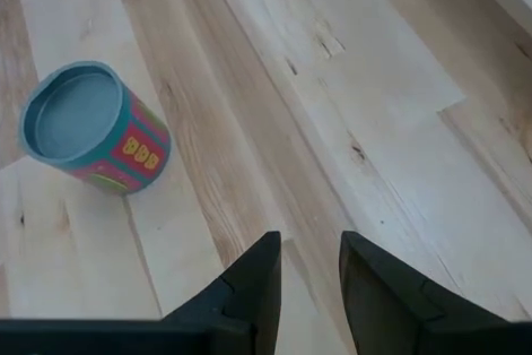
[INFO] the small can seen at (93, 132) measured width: 58 mm
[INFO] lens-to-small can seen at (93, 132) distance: 204 mm
